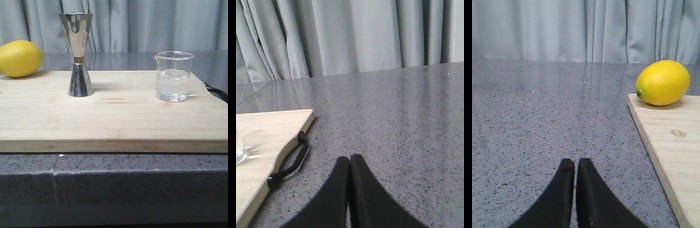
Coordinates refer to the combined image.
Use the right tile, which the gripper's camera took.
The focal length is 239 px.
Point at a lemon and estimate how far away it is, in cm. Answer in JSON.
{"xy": [663, 83], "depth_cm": 33.8}
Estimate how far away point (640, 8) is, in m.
0.666
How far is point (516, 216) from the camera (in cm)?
19.3
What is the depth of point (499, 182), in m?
0.229
